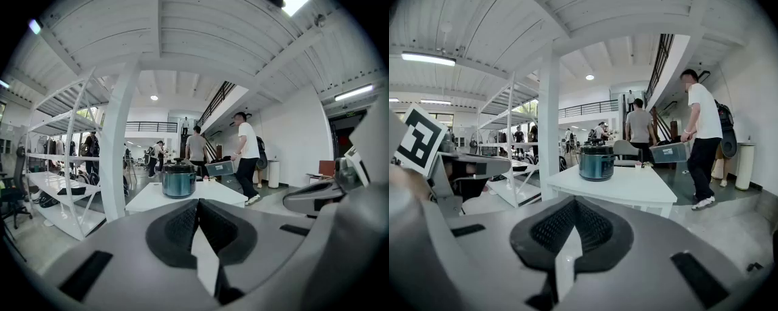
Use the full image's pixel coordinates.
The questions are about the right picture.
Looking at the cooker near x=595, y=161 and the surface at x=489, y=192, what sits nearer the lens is the cooker near x=595, y=161.
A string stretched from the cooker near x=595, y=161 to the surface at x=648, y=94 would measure 20.4 feet.
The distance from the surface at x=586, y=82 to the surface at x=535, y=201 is 25.0 feet.
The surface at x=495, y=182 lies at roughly 5.9 feet from the camera.
